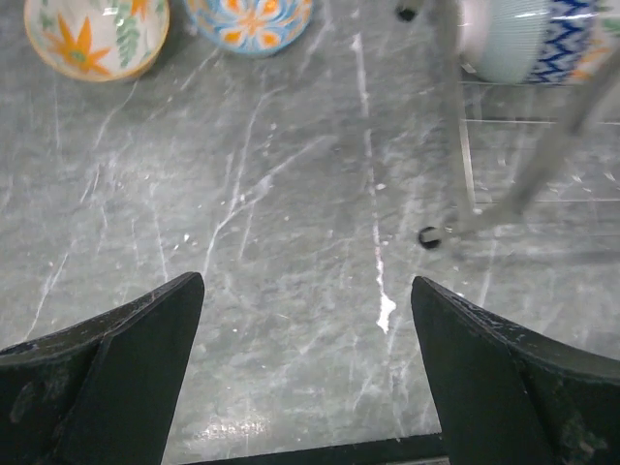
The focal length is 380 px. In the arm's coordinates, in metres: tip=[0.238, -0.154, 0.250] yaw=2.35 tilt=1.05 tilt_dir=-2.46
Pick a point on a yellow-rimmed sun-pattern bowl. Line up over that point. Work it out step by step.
Yellow-rimmed sun-pattern bowl: at (95, 41)
Going straight down, the gripper lands at: (274, 292)
Gap right in the picture: about -0.184 m
Gap up in the picture: about 0.245 m
Picture right, in the arm's axes = (cos(yaw), sin(yaw)) = (cos(2.35), sin(2.35)) = (-0.703, 0.711)
Picture up, in the arm's axes = (-sin(yaw), cos(yaw)) = (-0.711, -0.703)
Move = gap right * picture right + gap up * picture up = -0.184 * (-0.703, 0.711) + 0.245 * (-0.711, -0.703) = (-0.045, -0.303) m
Goal = tip + move = (0.238, -0.154) + (-0.045, -0.303) = (0.193, -0.457) m
Length of the move = sqrt((-0.045)^2 + (-0.303)^2) = 0.306 m
Already lined up (within 0.02 m)? 0.306 >= 0.02, so no
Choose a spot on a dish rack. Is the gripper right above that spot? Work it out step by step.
Dish rack: at (593, 99)
Going straight down, the gripper lands at: (274, 292)
Gap right in the picture: about 0.142 m
Gap up in the picture: about 0.092 m
Picture right, in the arm's axes = (cos(yaw), sin(yaw)) = (cos(2.35), sin(2.35)) = (-0.703, 0.711)
Picture up, in the arm's axes = (-sin(yaw), cos(yaw)) = (-0.711, -0.703)
Move = gap right * picture right + gap up * picture up = 0.142 * (-0.703, 0.711) + 0.092 * (-0.711, -0.703) = (-0.165, 0.036) m
Goal = tip + move = (0.238, -0.154) + (-0.165, 0.036) = (0.073, -0.118) m
Length of the move = sqrt((-0.165)^2 + 0.036^2) = 0.169 m
Lined up (within 0.02 m)? 0.169 >= 0.02, so no
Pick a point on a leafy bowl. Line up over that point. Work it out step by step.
Leafy bowl: at (253, 28)
Going straight down, the gripper lands at: (274, 292)
Gap right in the picture: about -0.029 m
Gap up in the picture: about 0.276 m
Picture right, in the arm's axes = (cos(yaw), sin(yaw)) = (cos(2.35), sin(2.35)) = (-0.703, 0.711)
Picture up, in the arm's axes = (-sin(yaw), cos(yaw)) = (-0.711, -0.703)
Move = gap right * picture right + gap up * picture up = -0.029 * (-0.703, 0.711) + 0.276 * (-0.711, -0.703) = (-0.176, -0.215) m
Goal = tip + move = (0.238, -0.154) + (-0.176, -0.215) = (0.062, -0.369) m
Length of the move = sqrt((-0.176)^2 + (-0.215)^2) = 0.278 m
Already lined up (within 0.02 m)? 0.278 >= 0.02, so no
